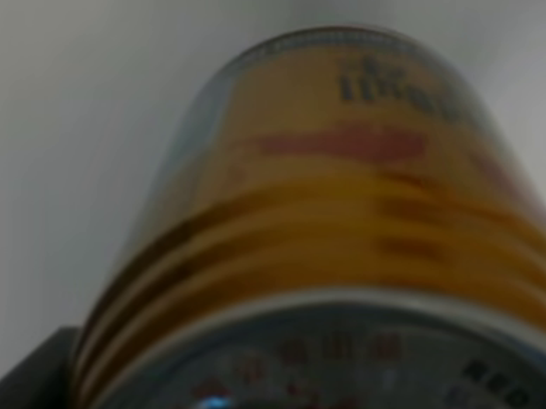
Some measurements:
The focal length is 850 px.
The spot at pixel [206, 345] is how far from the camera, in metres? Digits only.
0.078
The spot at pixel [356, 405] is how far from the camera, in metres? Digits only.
0.080
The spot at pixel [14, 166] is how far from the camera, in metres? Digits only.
0.223
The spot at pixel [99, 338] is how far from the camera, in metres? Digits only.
0.091
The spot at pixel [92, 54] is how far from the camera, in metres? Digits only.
0.216
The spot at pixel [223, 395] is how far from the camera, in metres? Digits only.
0.080
